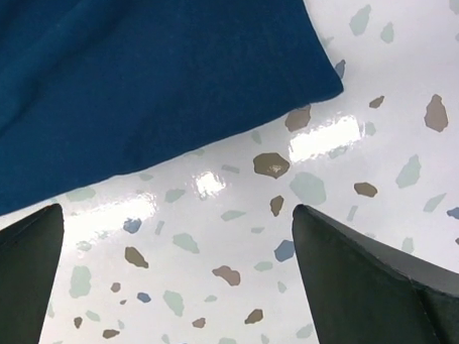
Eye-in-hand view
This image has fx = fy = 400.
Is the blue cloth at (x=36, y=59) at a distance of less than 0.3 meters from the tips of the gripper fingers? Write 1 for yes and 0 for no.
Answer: 1
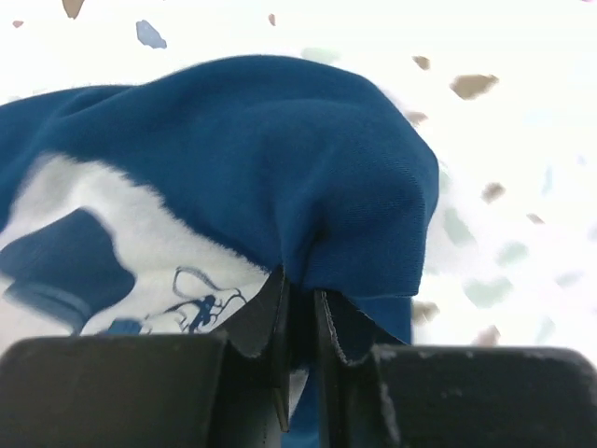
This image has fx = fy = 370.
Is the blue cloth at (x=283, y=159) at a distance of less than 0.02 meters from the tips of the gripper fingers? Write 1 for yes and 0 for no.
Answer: 0
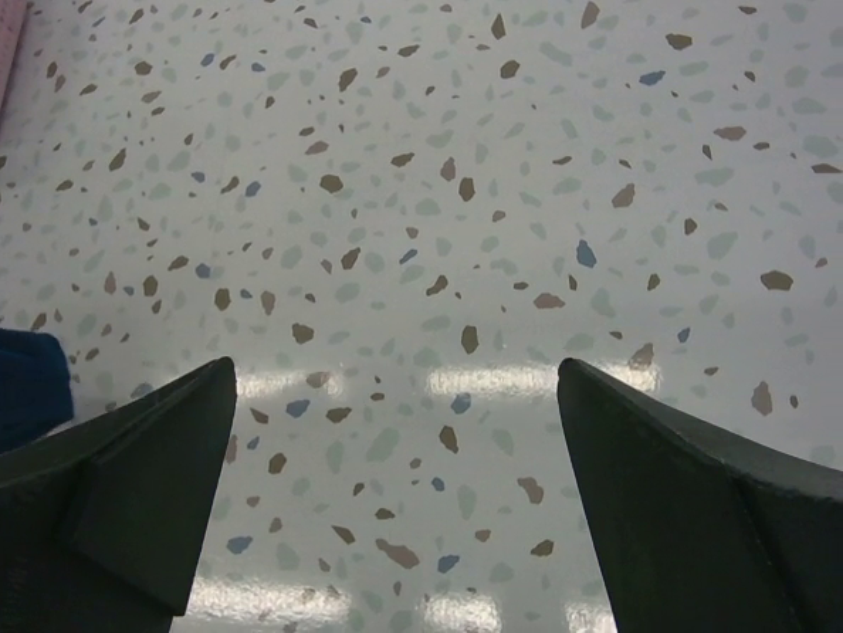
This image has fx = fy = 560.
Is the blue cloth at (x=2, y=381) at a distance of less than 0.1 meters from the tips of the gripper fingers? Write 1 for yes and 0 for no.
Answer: 0
